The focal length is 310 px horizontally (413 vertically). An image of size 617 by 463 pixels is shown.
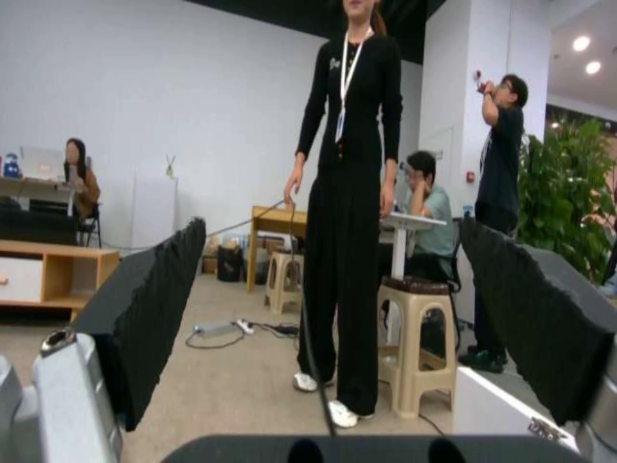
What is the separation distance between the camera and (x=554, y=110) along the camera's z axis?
5.222m

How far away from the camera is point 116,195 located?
446.6 cm

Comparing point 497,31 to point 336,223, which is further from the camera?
point 497,31

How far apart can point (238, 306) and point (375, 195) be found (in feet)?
6.600

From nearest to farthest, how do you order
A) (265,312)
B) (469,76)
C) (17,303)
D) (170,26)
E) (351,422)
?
(351,422)
(17,303)
(265,312)
(469,76)
(170,26)

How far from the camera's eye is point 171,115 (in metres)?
4.667

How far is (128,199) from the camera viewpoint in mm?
4512

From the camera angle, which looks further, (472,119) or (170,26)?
(170,26)

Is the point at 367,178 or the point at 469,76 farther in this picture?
the point at 469,76

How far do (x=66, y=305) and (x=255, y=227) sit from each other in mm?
1959

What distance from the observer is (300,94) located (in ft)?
17.003

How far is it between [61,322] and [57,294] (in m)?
0.194

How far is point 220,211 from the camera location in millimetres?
4854

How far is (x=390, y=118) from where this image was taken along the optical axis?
1.385 metres

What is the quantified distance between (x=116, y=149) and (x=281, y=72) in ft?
8.651

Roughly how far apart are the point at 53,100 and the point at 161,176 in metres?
1.651

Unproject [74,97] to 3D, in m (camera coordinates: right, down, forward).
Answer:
(-3.279, -1.408, 4.329)

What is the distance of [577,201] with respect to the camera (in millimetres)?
3166

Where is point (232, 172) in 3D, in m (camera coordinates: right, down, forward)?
(-1.211, -0.700, 4.900)

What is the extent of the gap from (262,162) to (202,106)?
3.596 feet

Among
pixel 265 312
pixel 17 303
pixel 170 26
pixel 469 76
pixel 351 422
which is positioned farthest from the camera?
pixel 170 26

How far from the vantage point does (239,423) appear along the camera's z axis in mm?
1241

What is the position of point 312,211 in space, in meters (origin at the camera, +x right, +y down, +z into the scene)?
(0.011, -0.071, 1.461)
